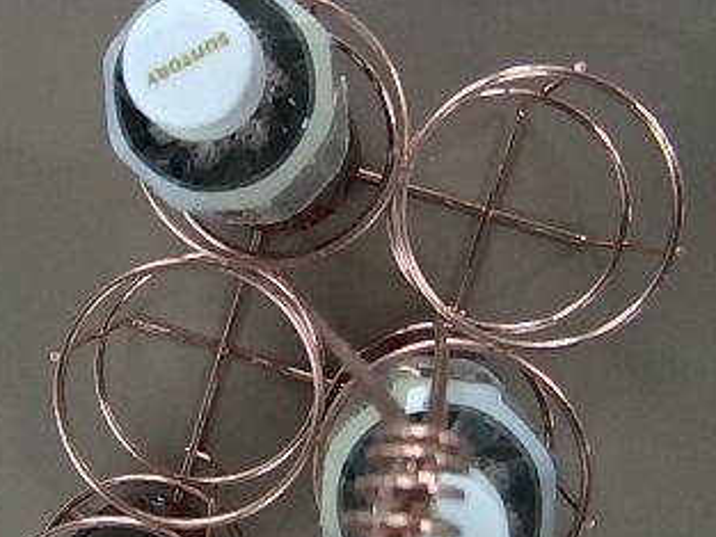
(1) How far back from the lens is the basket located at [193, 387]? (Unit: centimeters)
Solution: 44.8
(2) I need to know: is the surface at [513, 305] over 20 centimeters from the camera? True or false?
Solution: true
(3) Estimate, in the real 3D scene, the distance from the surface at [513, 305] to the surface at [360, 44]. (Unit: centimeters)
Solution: 12.5
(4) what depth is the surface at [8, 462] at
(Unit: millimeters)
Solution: 446
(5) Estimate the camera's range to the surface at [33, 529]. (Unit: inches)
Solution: 17.6
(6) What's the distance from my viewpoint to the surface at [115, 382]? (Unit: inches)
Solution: 17.6
